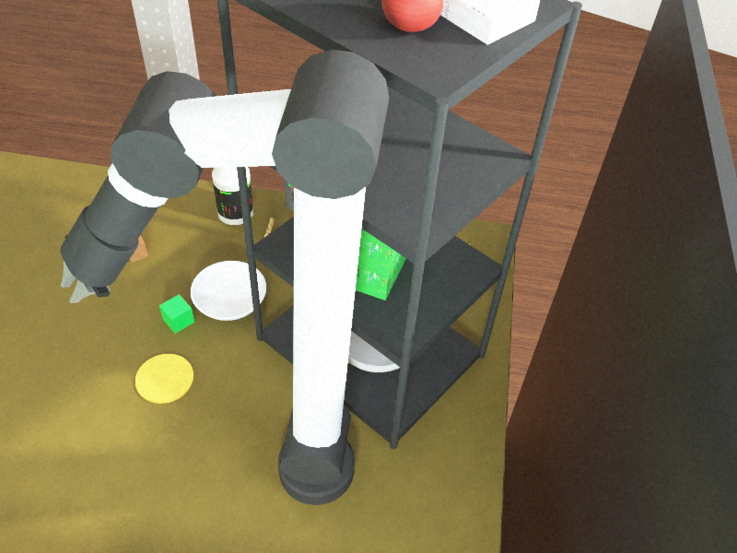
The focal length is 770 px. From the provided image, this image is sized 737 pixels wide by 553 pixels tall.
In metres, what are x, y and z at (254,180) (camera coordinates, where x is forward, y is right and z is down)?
(2.857, -0.423, -0.358)

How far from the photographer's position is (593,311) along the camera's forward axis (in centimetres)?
126.6

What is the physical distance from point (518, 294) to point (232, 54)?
1.83 metres

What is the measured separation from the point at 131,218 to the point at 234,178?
2.001 ft

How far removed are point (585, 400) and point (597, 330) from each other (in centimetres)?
11.4

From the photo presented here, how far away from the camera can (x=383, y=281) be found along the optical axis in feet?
3.44

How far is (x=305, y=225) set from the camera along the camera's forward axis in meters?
0.71

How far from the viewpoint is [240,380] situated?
1.25m

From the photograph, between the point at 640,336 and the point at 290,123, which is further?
the point at 640,336

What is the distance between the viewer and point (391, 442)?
1166mm

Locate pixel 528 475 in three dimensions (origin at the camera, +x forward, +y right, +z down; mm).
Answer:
(1650, 343, 426)

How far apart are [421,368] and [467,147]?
425 mm

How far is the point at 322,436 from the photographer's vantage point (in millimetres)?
1008

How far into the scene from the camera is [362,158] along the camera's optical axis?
61.6 centimetres

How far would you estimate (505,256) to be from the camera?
110.3 centimetres

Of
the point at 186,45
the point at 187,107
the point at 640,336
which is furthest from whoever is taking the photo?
the point at 186,45

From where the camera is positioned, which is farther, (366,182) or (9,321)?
(9,321)
